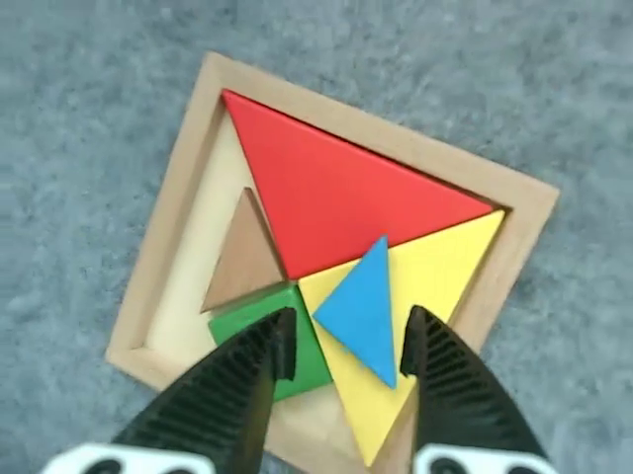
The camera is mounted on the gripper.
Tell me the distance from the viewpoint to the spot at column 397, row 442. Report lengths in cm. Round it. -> 15cm
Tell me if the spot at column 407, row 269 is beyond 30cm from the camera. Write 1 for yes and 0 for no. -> 0
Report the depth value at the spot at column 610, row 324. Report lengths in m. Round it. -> 0.14m
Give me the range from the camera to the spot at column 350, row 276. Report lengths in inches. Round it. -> 5in
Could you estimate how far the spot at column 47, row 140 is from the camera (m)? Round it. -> 0.18m
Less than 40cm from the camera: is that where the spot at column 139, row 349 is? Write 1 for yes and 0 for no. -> 1
